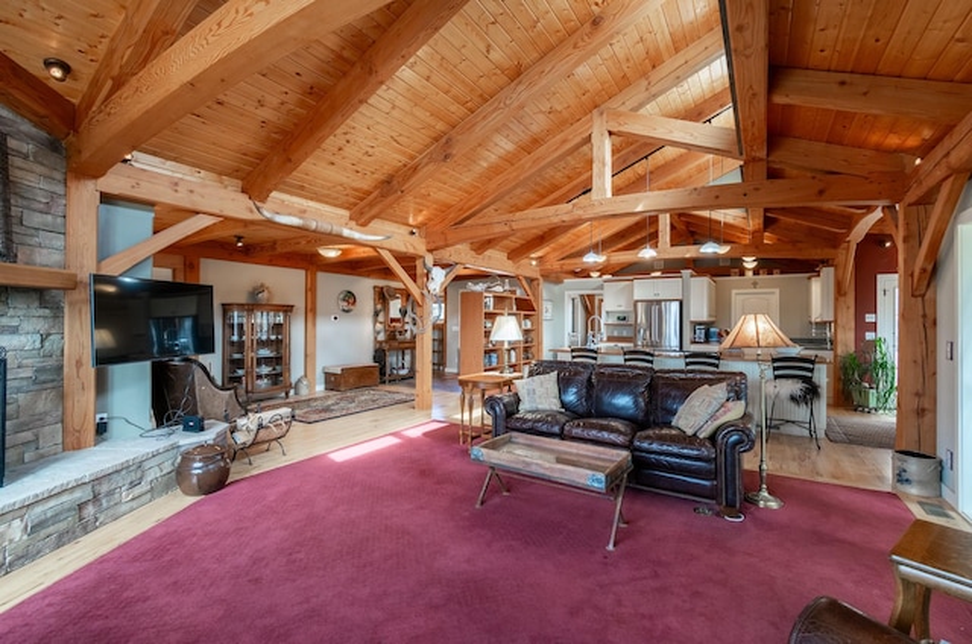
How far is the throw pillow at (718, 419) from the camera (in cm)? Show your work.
Endpoints: (696, 434), (745, 403)
True size ~ 44.0 cm
Size in the image = sqrt((745 - 696)**2 + (434 - 403)**2) = 58 px
Focal length ~ 440 px
Distance = focal length * true size / size in the image = 440 * 44.0 / 58 = 333.8 cm
